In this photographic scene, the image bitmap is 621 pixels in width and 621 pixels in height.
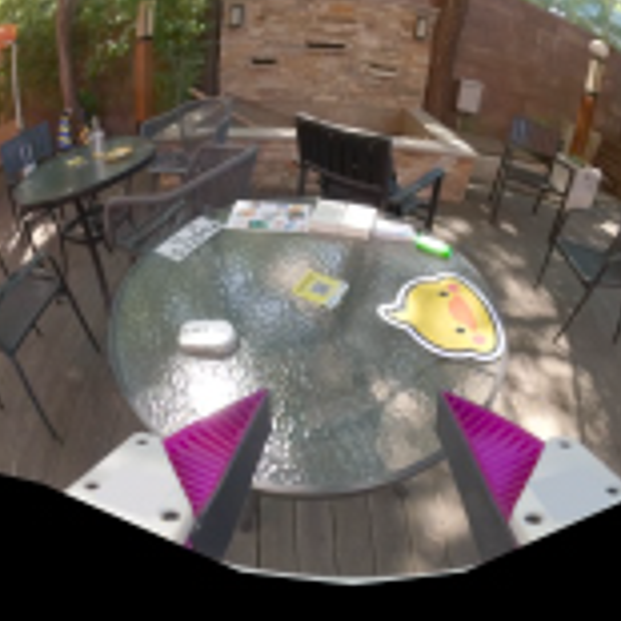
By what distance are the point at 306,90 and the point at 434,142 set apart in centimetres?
199.6

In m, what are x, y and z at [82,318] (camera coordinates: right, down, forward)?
(-0.996, 0.068, 1.276)

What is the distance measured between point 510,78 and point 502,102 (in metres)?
0.399

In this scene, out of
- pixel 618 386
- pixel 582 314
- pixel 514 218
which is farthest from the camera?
pixel 514 218

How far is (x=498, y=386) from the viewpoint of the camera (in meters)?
0.519

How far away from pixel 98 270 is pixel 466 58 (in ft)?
15.478

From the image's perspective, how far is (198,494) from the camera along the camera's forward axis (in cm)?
8.9

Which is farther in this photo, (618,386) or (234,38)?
(234,38)

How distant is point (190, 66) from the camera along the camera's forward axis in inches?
118.69

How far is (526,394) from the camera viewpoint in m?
1.323

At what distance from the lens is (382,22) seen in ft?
9.862

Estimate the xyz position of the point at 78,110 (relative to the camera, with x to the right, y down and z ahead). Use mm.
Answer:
(-2772, -2106, 2790)

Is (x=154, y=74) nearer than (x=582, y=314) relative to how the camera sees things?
No

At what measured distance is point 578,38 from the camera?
8.818ft

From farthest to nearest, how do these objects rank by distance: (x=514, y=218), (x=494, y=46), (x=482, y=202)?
(x=494, y=46) → (x=482, y=202) → (x=514, y=218)

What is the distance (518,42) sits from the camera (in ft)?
9.935

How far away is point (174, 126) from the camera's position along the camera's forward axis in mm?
2501

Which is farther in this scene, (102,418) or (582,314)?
(582,314)

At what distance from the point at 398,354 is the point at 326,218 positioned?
42.7 cm

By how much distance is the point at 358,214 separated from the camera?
34.36 inches

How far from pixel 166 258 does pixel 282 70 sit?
12.744ft

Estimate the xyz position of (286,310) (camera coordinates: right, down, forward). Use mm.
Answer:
(-45, 1, 644)

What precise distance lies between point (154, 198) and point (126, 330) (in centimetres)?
59.7
